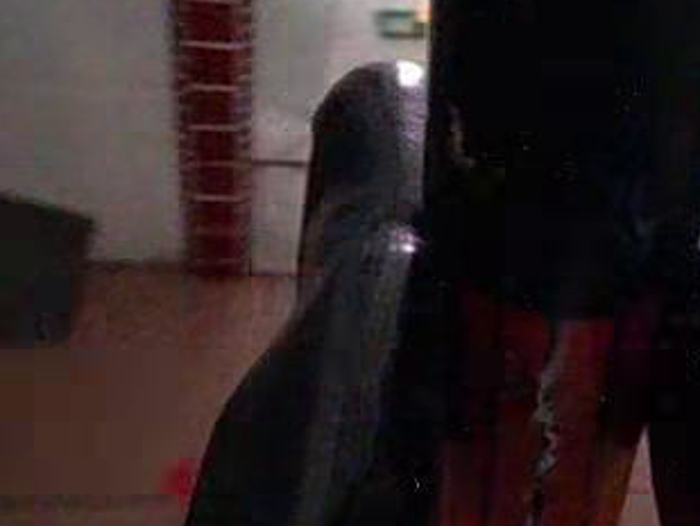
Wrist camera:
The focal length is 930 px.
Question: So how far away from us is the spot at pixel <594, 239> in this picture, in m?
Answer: ~0.069 m.

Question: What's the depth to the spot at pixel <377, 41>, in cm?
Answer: ~141.6 cm.

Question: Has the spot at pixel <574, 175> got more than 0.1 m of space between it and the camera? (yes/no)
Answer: No.

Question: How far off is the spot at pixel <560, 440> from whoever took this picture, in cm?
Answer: ~8.2 cm.

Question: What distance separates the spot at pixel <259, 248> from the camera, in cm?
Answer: ~111.1 cm.

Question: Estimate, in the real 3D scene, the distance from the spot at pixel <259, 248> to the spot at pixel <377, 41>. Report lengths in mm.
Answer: ~468 mm.

